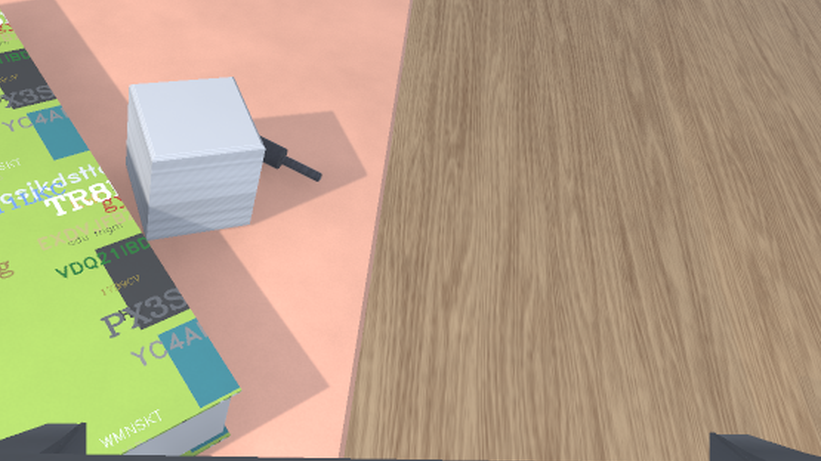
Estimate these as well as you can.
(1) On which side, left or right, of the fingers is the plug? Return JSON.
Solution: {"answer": "left"}
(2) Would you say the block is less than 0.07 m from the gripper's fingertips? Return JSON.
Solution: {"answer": false}
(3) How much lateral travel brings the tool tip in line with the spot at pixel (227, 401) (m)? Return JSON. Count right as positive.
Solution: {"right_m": -0.042}
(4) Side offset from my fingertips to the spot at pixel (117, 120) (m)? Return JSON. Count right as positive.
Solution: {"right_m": -0.102}
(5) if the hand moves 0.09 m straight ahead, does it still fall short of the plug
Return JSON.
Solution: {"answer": true}
